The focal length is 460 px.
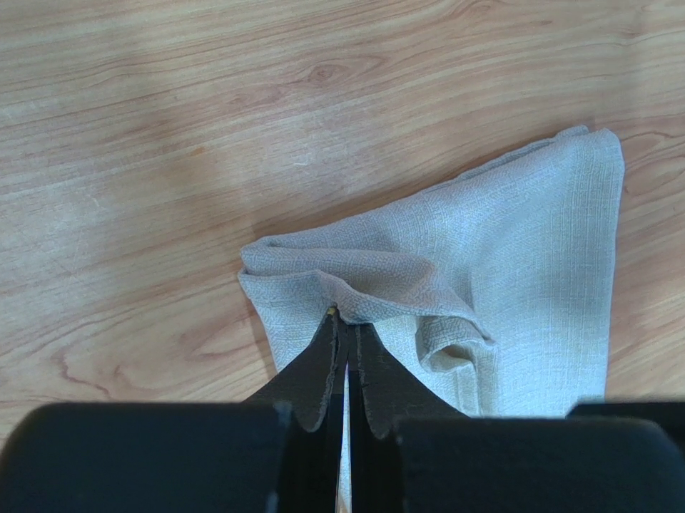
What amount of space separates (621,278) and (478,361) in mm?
96

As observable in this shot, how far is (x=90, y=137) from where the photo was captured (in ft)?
0.456

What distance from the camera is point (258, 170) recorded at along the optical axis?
0.160 m

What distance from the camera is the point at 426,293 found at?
0.165 m

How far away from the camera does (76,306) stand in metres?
0.155

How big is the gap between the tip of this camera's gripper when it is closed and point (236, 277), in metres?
0.048

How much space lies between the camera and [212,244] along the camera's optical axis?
163 mm

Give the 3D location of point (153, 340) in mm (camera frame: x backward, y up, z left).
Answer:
(-168, -30, 68)

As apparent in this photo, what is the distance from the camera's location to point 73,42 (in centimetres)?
13.0

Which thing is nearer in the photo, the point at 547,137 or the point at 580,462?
the point at 580,462

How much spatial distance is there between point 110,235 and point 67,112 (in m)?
0.039

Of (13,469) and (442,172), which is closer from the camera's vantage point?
(13,469)

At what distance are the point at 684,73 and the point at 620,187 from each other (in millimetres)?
61

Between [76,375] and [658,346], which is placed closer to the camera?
[76,375]

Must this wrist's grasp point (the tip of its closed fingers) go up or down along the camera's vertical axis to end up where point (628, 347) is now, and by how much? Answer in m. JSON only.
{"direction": "down", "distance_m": 0.034}

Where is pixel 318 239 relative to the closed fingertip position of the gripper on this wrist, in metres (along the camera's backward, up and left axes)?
(-0.022, 0.027, 0.011)

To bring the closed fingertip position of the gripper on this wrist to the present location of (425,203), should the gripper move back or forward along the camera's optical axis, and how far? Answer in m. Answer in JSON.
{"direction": "forward", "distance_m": 0.031}

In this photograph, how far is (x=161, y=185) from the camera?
151 mm

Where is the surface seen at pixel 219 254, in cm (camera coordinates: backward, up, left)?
(-16.5, 0.1, 4.4)

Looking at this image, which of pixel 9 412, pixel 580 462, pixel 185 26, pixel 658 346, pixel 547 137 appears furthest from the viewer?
pixel 658 346

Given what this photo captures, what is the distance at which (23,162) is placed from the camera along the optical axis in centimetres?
13.5

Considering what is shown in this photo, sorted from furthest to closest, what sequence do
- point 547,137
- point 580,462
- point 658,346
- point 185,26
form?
point 658,346, point 547,137, point 185,26, point 580,462

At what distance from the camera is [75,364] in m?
0.162

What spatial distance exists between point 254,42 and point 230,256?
71 millimetres

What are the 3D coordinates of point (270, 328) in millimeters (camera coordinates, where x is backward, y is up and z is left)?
(-173, -27, 27)

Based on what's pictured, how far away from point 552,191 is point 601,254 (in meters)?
0.049

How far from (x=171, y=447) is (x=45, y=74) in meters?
0.137
